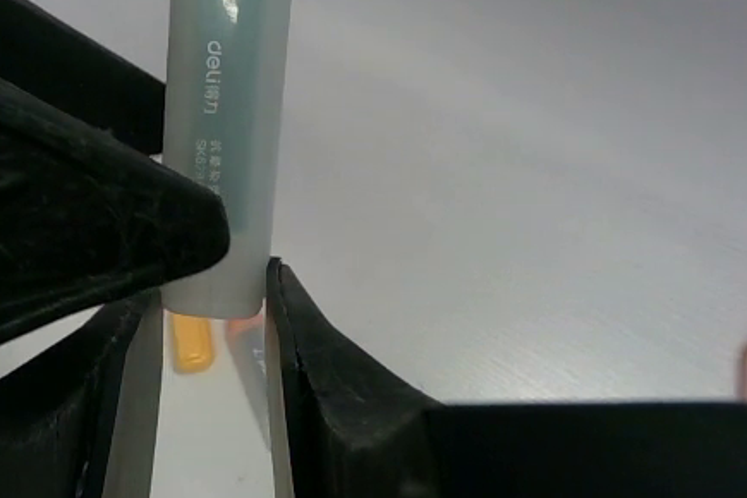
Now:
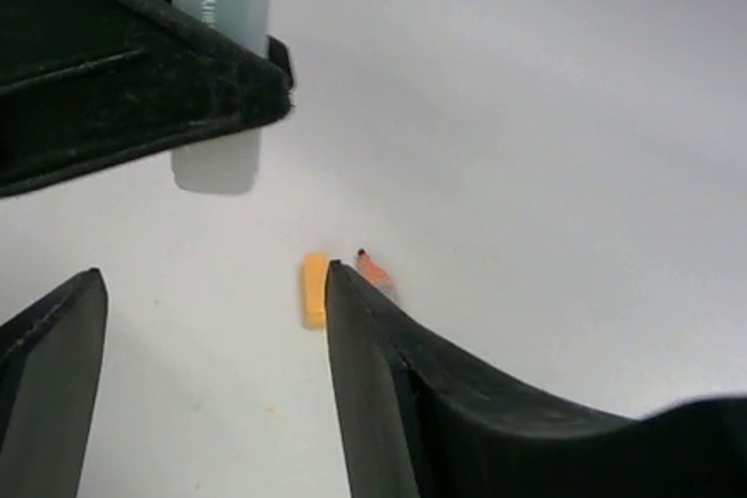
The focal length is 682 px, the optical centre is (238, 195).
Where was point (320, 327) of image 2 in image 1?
[194, 369]
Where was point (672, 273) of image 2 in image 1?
[526, 300]
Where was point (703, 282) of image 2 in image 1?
[552, 307]
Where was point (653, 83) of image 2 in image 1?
[501, 115]
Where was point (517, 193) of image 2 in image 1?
[384, 223]
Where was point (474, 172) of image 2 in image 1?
[342, 202]
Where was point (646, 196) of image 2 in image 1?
[500, 225]
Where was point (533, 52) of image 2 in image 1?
[392, 81]
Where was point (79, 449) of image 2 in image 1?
on the gripper
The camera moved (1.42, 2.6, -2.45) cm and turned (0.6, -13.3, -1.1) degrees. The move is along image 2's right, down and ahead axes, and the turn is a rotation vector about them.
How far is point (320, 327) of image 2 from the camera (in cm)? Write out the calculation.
Same point in image 1: (194, 369)
Lens distortion: small
With the camera's turn undone = (194, 369) rotated by (-0.6, 13.3, 1.1) degrees = (350, 379)
Parallax in y = 379 - 327 = 52 px
Pixels from centre = 379 - 195 = 184 px
Depth = (focal length · move down - pixels from centre · move ahead) / parallax = (682 · 2.6 - 184 · (-2.45)) / 52 = (1773.2 - (-450.8)) / 52 = 2224 / 52 = 42.8 cm
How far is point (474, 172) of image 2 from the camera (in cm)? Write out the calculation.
Same point in image 1: (342, 202)
Lens distortion: small
With the camera's turn undone = (342, 202) rotated by (-0.6, 13.3, 1.1) degrees = (513, 214)
Parallax in y = 214 - 172 = 42 px
Pixels from centre = 214 - 195 = 19 px
Depth = (focal length · move down - pixels from centre · move ahead) / parallax = (682 · 2.6 - 19 · (-2.45)) / 42 = (1773.2 - (-46.55)) / 42 = 1819.75 / 42 = 43.3 cm
